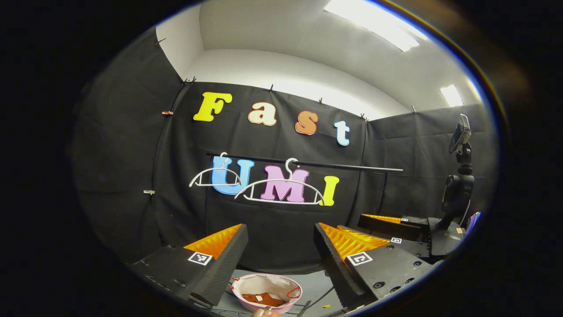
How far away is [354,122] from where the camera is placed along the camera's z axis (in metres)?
1.28

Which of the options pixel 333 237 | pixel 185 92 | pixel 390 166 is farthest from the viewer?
pixel 185 92

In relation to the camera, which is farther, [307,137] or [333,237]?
[307,137]

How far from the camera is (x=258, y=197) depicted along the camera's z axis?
1016 millimetres

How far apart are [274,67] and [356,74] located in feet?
4.73

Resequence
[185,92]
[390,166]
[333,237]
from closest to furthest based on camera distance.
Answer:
1. [333,237]
2. [390,166]
3. [185,92]

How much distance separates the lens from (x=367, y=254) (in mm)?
62

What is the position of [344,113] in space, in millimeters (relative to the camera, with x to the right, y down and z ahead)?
(657, -560, 1289)

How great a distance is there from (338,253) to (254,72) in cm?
192.1

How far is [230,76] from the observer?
130.1cm

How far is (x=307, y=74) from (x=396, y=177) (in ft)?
5.98

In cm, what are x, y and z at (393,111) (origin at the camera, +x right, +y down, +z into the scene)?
(206.1, -102.8, 180.1)

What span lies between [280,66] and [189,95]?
129.1cm

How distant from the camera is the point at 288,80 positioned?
1519 mm

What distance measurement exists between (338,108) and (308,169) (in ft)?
2.67

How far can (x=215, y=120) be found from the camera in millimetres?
1064

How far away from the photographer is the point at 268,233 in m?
0.99

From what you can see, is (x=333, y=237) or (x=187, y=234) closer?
(x=333, y=237)

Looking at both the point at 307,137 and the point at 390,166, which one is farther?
the point at 307,137

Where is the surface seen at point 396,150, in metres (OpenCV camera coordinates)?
(0.902, -0.096, 0.826)

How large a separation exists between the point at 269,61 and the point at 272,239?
240.2 centimetres

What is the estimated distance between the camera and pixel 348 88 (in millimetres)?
1686

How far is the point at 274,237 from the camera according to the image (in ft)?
3.26
